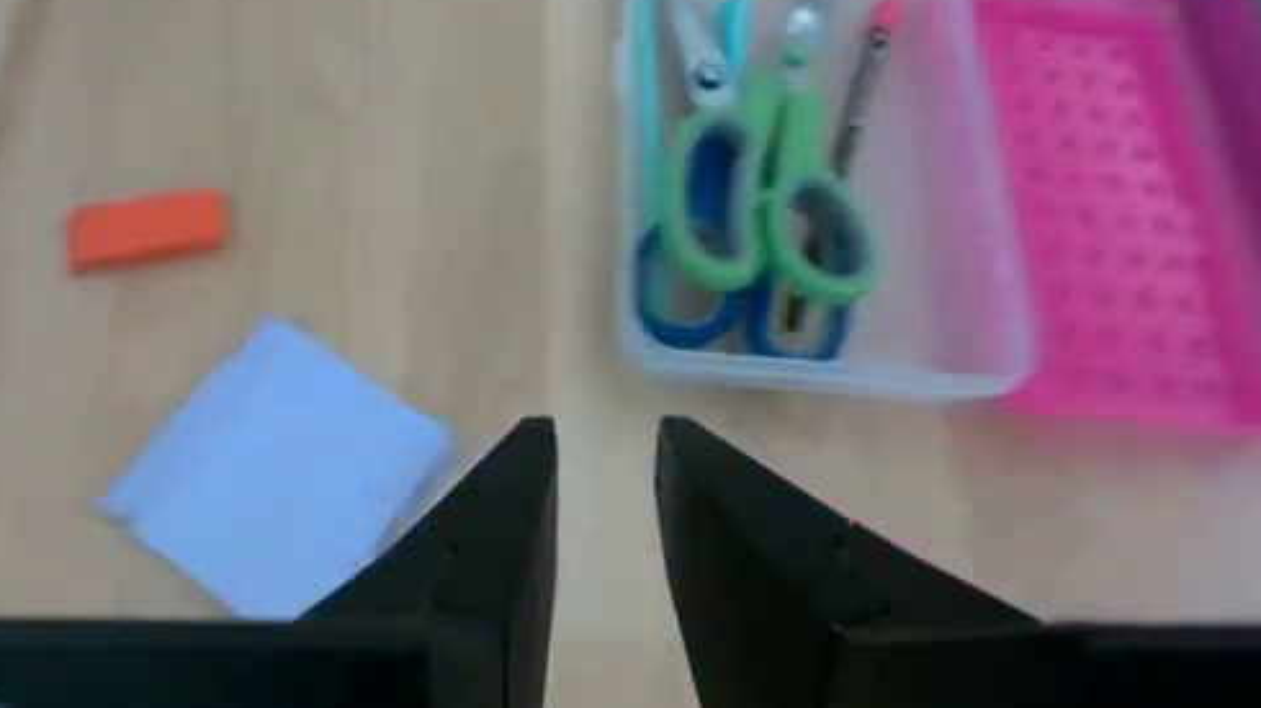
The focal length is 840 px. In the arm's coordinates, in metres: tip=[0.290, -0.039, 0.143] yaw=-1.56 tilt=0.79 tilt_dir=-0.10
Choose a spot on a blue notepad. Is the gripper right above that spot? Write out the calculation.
Blue notepad: at (289, 467)
Spot straight below the gripper: (499, 579)
Error right in the picture ~ -0.064 m
Error up in the picture ~ 0.030 m
Picture right, in the arm's axes = (cos(yaw), sin(yaw)) = (cos(-1.56), sin(-1.56)) = (0.011, -1.000)
Picture up, in the arm's axes = (-sin(yaw), cos(yaw)) = (1.000, 0.011)
Move = error right * picture right + error up * picture up = -0.064 * (0.011, -1.000) + 0.030 * (1.000, 0.011) = (0.029, 0.064) m
Goal = tip + move = (0.290, -0.039) + (0.029, 0.064) = (0.319, 0.025) m
Length of the move = sqrt(0.029**2 + 0.064**2) = 0.070 m
Lined up (within 0.02 m)? 0.070 >= 0.02, so no
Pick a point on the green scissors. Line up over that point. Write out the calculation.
Green scissors: at (752, 122)
Spot straight below the gripper: (499, 579)
Error right in the picture ~ 0.080 m
Error up in the picture ~ 0.146 m
Picture right, in the arm's axes = (cos(yaw), sin(yaw)) = (cos(-1.56), sin(-1.56)) = (0.011, -1.000)
Picture up, in the arm's axes = (-sin(yaw), cos(yaw)) = (1.000, 0.011)
Move = error right * picture right + error up * picture up = 0.080 * (0.011, -1.000) + 0.146 * (1.000, 0.011) = (0.147, -0.078) m
Goal = tip + move = (0.290, -0.039) + (0.147, -0.078) = (0.437, -0.117) m
Length of the move = sqrt(0.147**2 + (-0.078)**2) = 0.166 m
Lined up before moving (within 0.02 m)? 0.166 >= 0.02, so no
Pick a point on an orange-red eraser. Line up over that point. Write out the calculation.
Orange-red eraser: at (155, 225)
Spot straight below the gripper: (499, 579)
Error right in the picture ~ -0.116 m
Error up in the picture ~ 0.106 m
Picture right, in the arm's axes = (cos(yaw), sin(yaw)) = (cos(-1.56), sin(-1.56)) = (0.011, -1.000)
Picture up, in the arm's axes = (-sin(yaw), cos(yaw)) = (1.000, 0.011)
Move = error right * picture right + error up * picture up = -0.116 * (0.011, -1.000) + 0.106 * (1.000, 0.011) = (0.105, 0.117) m
Goal = tip + move = (0.290, -0.039) + (0.105, 0.117) = (0.395, 0.078) m
Length of the move = sqrt(0.105**2 + 0.117**2) = 0.157 m
Lined up before moving (within 0.02 m)? 0.157 >= 0.02, so no
